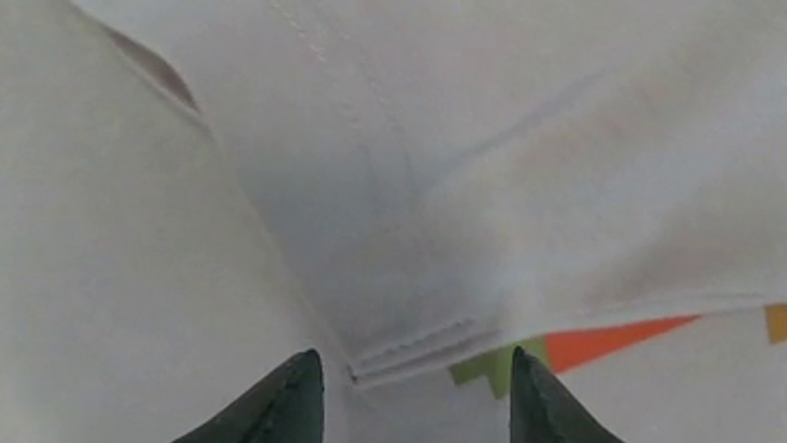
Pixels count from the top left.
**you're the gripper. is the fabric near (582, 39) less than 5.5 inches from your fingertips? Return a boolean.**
true

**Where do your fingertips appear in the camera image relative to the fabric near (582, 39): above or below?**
below

